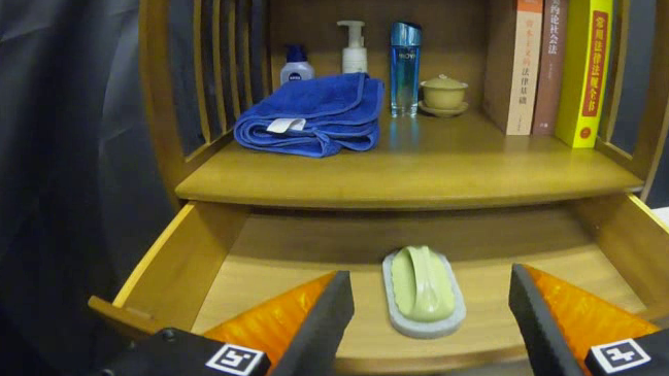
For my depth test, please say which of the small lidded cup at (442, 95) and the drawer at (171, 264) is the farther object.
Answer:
The small lidded cup
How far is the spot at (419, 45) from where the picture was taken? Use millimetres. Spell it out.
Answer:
Five hundred sixteen millimetres
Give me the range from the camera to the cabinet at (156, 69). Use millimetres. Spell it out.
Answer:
Three hundred eight millimetres
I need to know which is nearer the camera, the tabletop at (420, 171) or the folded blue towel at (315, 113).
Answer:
The tabletop
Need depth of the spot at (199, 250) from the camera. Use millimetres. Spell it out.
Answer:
Three hundred eighty-two millimetres
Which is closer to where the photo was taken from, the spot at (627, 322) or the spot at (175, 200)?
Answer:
The spot at (627, 322)
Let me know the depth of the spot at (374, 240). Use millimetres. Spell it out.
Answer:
Four hundred fifty-six millimetres
